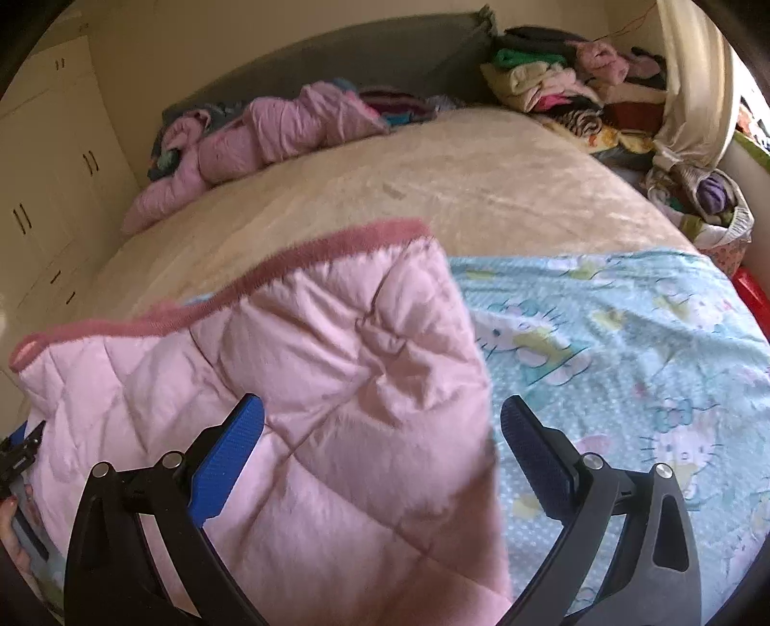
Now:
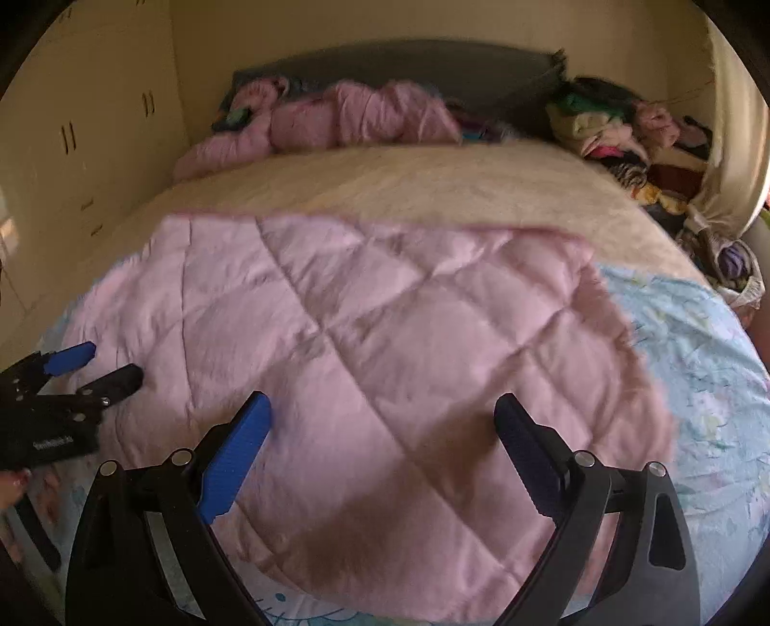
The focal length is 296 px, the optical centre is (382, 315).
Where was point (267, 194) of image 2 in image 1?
[190, 246]
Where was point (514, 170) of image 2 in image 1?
[441, 149]
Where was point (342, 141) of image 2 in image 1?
[268, 159]
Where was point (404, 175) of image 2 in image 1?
[316, 189]
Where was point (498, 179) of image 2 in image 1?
[418, 167]
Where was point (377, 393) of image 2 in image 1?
hidden
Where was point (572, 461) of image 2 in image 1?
on the gripper
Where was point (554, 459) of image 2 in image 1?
on the gripper
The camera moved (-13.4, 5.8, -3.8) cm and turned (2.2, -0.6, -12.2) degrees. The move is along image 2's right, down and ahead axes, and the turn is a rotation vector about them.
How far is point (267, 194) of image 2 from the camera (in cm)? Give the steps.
Same point in image 1: (190, 246)
Lens distortion: too large to triangulate
Estimated depth ≈ 64.8 cm
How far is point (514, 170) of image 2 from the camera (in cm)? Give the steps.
Same point in image 1: (441, 149)
Lens distortion: too large to triangulate
Estimated depth ≈ 70.5 cm
